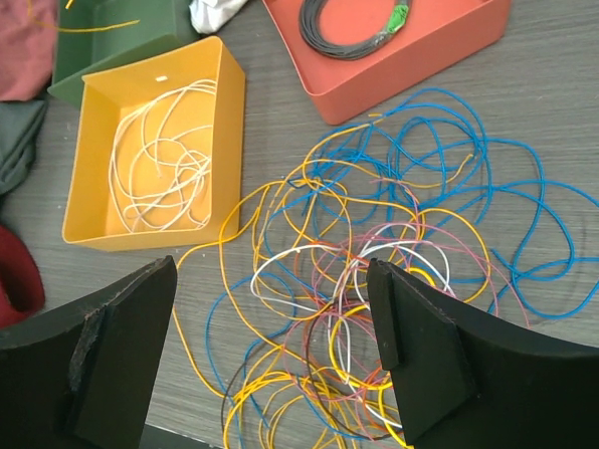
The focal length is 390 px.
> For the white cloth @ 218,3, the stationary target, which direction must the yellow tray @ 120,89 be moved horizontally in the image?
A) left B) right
B)
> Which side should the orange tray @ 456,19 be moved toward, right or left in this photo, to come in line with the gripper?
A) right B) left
B)
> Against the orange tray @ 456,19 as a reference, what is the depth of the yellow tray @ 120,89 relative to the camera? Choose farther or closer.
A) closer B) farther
B)
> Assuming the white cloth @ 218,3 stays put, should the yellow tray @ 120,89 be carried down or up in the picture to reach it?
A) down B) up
B)
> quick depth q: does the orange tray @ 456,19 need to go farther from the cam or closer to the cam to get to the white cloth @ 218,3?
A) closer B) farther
B)
